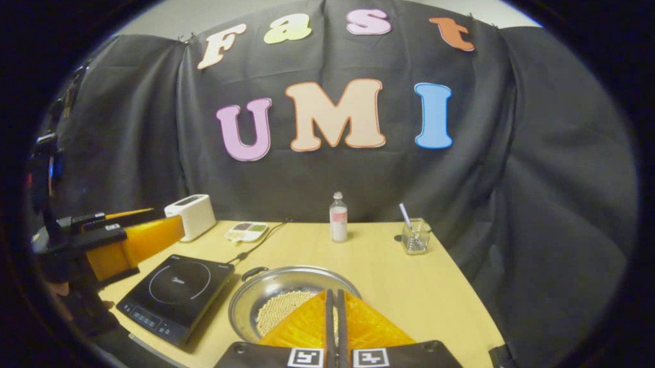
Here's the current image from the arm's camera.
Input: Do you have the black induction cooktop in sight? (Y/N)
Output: Y
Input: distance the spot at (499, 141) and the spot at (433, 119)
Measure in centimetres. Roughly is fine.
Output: 36 cm
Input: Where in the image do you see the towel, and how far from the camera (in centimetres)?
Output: I don't see any towel in this image.
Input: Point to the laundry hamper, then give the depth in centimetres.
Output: I can't spot any laundry hamper.
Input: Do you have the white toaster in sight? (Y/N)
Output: Y
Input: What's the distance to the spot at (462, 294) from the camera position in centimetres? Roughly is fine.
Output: 37 cm
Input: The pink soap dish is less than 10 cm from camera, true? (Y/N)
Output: I don't see the pink soap dish anywhere in the frame.
